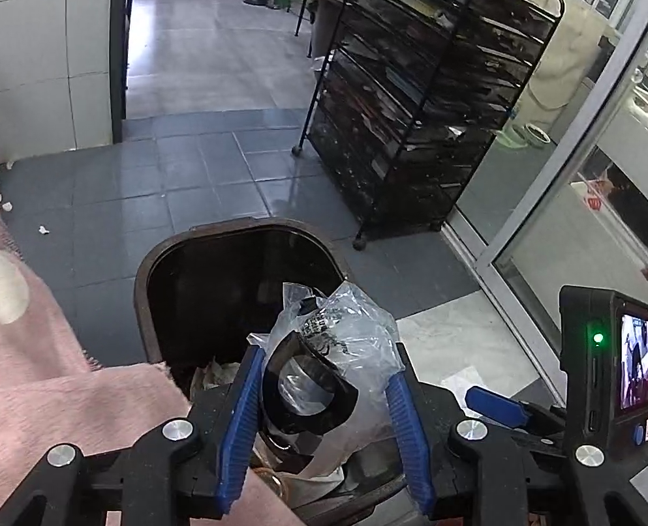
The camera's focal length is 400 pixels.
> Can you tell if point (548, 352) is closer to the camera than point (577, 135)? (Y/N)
N
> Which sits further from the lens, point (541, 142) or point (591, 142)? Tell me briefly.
Point (541, 142) is farther.
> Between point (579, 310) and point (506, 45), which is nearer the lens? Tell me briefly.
The nearer one is point (579, 310).
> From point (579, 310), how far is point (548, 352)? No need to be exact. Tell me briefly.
Around 109cm, point to point.
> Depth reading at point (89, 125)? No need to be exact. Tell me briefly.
Approximately 115cm.
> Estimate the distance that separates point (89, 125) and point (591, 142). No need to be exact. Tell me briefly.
roughly 155cm
